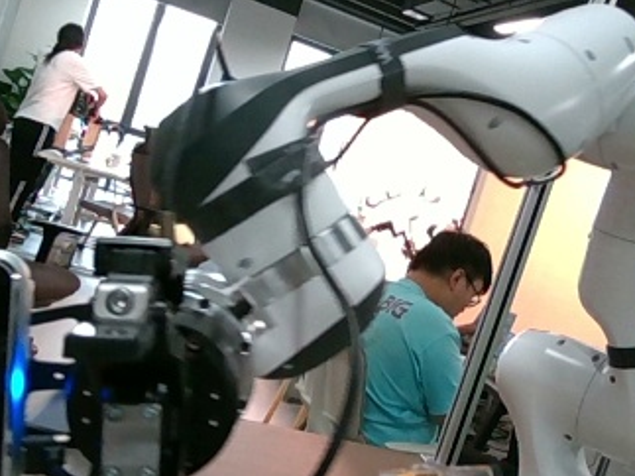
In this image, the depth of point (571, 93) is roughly 0.575 m.
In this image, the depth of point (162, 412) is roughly 0.386 m.
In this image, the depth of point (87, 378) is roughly 0.374 m.
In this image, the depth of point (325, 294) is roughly 0.476 m.
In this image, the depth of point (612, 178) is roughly 0.739 m.
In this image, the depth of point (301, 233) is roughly 0.473 m.
